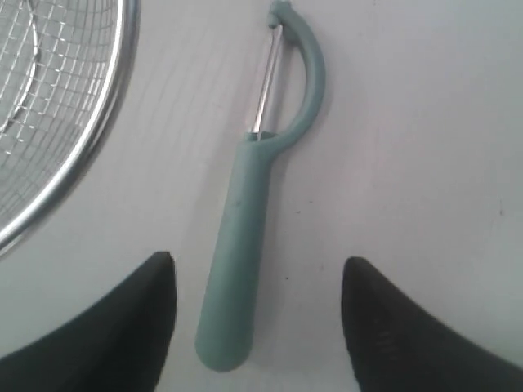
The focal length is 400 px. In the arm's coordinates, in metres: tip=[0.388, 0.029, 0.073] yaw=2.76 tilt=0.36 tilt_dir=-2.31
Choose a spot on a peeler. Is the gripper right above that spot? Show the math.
Peeler: at (225, 327)
Spot straight below the gripper: (246, 254)
Error right in the image ≈ -0.008 m
Error up in the image ≈ -0.030 m
Image right, in the arm's axes = (cos(yaw), sin(yaw)) = (cos(2.76), sin(2.76)) = (-0.928, 0.372)
Image up, in the arm's axes = (-sin(yaw), cos(yaw)) = (-0.372, -0.928)
Move = error right × image right + error up × image up = -0.008 × (-0.928, 0.372) + (-0.030) × (-0.372, -0.928) = (0.019, 0.025) m
Goal = tip + move = (0.388, 0.029) + (0.019, 0.025) = (0.407, 0.054) m
Distance to move = √(0.019² + 0.025²) = 0.031 m
Lined up (within 0.02 m)? 0.031 ≥ 0.02, so no
